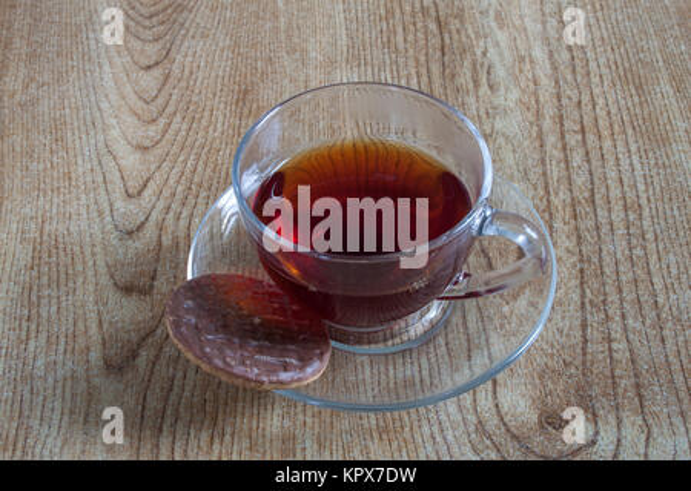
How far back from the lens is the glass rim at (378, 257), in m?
0.425
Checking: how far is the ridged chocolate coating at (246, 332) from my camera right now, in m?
0.451
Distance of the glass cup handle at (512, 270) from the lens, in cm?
46.2
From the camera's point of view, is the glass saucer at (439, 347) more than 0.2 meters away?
yes
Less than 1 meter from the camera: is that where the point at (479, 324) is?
yes
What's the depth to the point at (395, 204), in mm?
480
